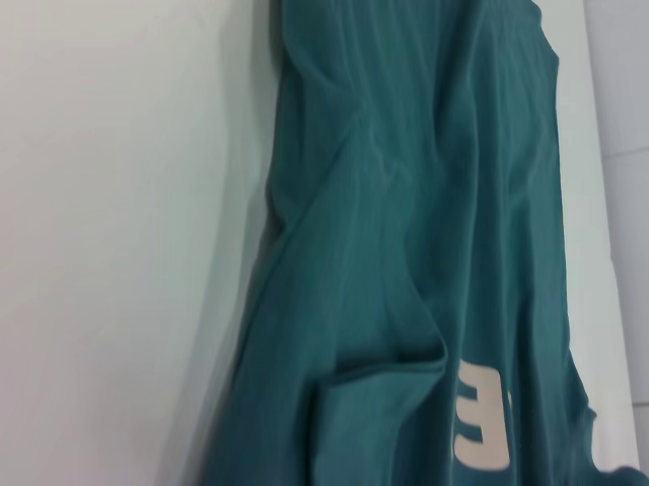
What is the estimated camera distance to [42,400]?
5.25 inches

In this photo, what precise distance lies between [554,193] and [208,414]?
0.500m

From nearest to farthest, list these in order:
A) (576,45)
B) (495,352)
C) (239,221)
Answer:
(239,221) → (495,352) → (576,45)

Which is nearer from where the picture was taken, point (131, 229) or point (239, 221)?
point (131, 229)

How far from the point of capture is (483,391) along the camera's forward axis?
335 mm

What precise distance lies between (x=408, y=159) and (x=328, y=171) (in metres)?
0.124

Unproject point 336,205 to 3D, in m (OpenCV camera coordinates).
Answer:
(0.006, -0.014, 0.204)

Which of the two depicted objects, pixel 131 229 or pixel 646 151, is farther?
pixel 646 151

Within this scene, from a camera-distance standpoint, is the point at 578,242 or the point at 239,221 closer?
the point at 239,221

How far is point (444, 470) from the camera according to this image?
24.8cm

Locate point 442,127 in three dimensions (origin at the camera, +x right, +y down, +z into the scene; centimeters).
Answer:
(7.3, -7.0, 36.1)

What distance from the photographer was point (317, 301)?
19.2cm

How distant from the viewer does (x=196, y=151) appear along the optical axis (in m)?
0.188

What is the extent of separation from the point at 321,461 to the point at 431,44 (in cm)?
27.1

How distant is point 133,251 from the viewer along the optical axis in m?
0.161

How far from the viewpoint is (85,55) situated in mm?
159

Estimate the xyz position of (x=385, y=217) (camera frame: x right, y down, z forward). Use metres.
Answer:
(0.030, -0.013, 0.270)

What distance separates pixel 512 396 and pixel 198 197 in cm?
27.8

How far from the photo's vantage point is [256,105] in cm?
21.8

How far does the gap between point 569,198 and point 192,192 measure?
0.597 m

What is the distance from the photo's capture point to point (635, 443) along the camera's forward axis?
79.6 centimetres

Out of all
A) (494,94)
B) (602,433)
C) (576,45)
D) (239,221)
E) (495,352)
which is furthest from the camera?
(576,45)

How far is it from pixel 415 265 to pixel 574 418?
27.9cm
